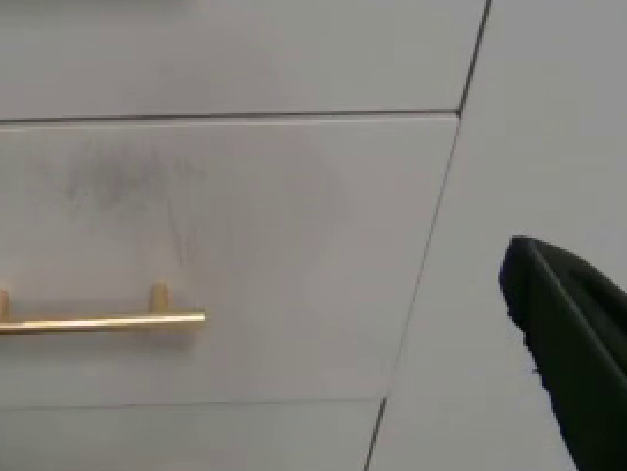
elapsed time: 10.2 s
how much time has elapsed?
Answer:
10.2 seconds have elapsed.
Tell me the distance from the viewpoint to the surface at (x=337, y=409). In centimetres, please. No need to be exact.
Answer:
53
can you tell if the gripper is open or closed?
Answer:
can't tell from this view
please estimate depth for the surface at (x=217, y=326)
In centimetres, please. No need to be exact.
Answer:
45
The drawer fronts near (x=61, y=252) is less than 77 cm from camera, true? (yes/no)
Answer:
yes
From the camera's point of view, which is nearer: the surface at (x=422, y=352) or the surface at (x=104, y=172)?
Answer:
surface at (x=104, y=172)
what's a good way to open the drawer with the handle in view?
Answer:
grip the bar and pull gently straight out
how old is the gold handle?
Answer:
the photo doesn't show how old the handle is, so i can't tell.
